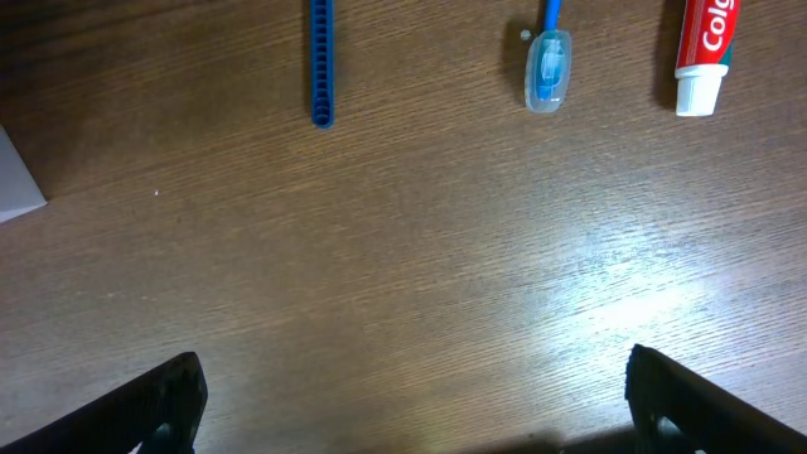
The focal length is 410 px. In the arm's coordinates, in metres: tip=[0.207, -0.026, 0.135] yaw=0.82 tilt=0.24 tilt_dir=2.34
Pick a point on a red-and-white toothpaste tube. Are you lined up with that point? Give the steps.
Red-and-white toothpaste tube: pixel (702, 51)
Where the gripper would land: (397, 238)
Gap right in the image ≈ 0.151 m
Gap up in the image ≈ 0.100 m
Image right, in the arm's axes = (cos(yaw), sin(yaw)) = (cos(0.82), sin(0.82)) = (0.682, 0.731)
Image up, in the arm's axes = (-sin(yaw), cos(yaw)) = (-0.731, 0.682)
Move = gap right × image right + gap up × image up = 0.151 × (0.682, 0.731) + 0.100 × (-0.731, 0.682) = (0.030, 0.179) m
New position = tip + move = (0.207, -0.026) + (0.030, 0.179) = (0.237, 0.153) m
Distance to move = √(0.030² + 0.179²) = 0.181 m
Lined up (within 0.02 m)? 0.181 ≥ 0.02, so no
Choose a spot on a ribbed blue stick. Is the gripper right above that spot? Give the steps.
Ribbed blue stick: pixel (320, 63)
Where the gripper would land: (397, 238)
Gap right in the image ≈ -0.040 m
Gap up in the image ≈ 0.094 m
Image right, in the arm's axes = (cos(yaw), sin(yaw)) = (cos(0.82), sin(0.82)) = (0.682, 0.731)
Image up, in the arm's axes = (-sin(yaw), cos(yaw)) = (-0.731, 0.682)
Move = gap right × image right + gap up × image up = -0.040 × (0.682, 0.731) + 0.094 × (-0.731, 0.682) = (-0.096, 0.035) m
New position = tip + move = (0.207, -0.026) + (-0.096, 0.035) = (0.111, 0.009) m
Distance to move = √((-0.096)² + 0.035²) = 0.102 m
Lined up (within 0.02 m)? 0.102 ≥ 0.02, so no
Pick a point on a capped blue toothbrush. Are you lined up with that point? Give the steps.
Capped blue toothbrush: pixel (547, 63)
Where the gripper would land: (397, 238)
Gap right in the image ≈ 0.073 m
Gap up in the image ≈ 0.093 m
Image right, in the arm's axes = (cos(yaw), sin(yaw)) = (cos(0.82), sin(0.82)) = (0.682, 0.731)
Image up, in the arm's axes = (-sin(yaw), cos(yaw)) = (-0.731, 0.682)
Move = gap right × image right + gap up × image up = 0.073 × (0.682, 0.731) + 0.093 × (-0.731, 0.682) = (-0.018, 0.117) m
New position = tip + move = (0.207, -0.026) + (-0.018, 0.117) = (0.189, 0.091) m
Distance to move = √((-0.018)² + 0.117²) = 0.118 m
Lined up (within 0.02 m)? 0.118 ≥ 0.02, so no
